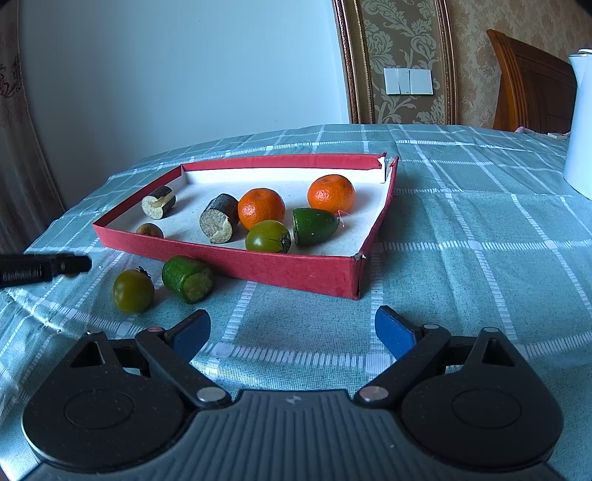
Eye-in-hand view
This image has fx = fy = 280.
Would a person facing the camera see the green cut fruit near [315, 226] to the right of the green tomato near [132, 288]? no
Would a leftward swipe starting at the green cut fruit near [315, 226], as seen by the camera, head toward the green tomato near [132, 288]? yes
